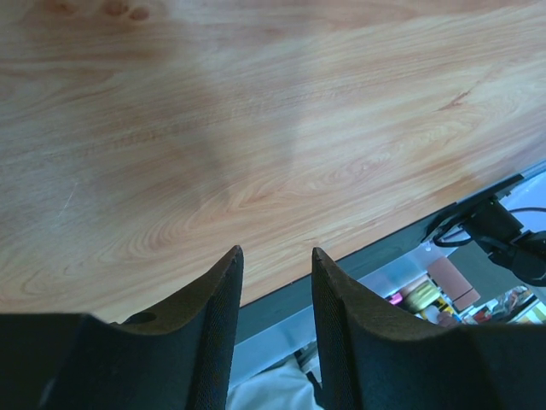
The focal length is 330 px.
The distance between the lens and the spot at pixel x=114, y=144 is 10cm.
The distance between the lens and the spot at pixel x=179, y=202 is 14cm.
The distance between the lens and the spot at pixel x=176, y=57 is 9cm.
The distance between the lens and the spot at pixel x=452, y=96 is 20cm.
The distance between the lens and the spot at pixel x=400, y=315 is 8cm.
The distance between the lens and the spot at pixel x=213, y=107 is 11cm.
